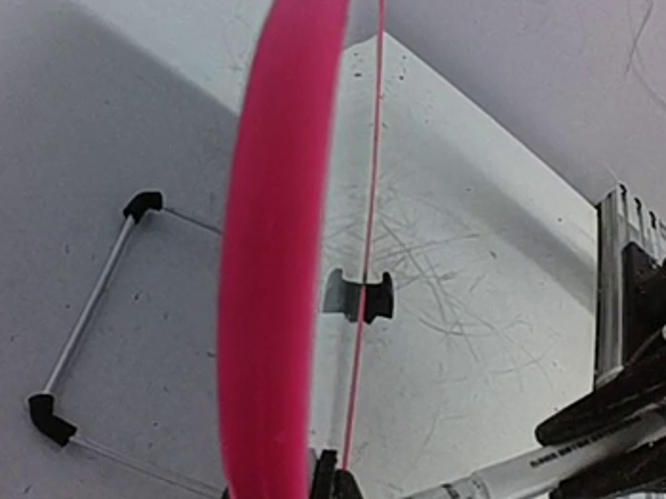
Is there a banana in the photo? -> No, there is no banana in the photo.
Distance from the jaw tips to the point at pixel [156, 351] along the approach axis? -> 18.2 cm.
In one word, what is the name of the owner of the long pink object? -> I can't tell who owns it from the photo.
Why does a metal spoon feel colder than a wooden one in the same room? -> Metal conducts heat away from your hand faster than wood does.
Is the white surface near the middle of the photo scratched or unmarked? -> Scratched
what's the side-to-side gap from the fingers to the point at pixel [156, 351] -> 7.2 cm left.
